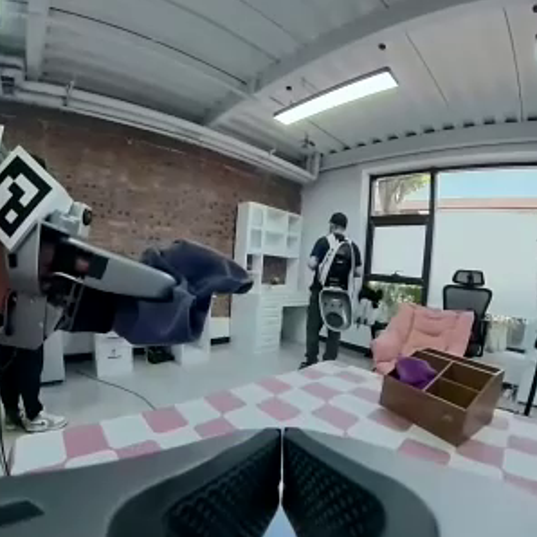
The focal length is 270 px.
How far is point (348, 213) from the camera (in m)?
3.817
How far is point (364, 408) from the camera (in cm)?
54.1
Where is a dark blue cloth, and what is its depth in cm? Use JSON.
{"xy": [175, 319], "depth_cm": 22.1}
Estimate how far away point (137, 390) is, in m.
2.003
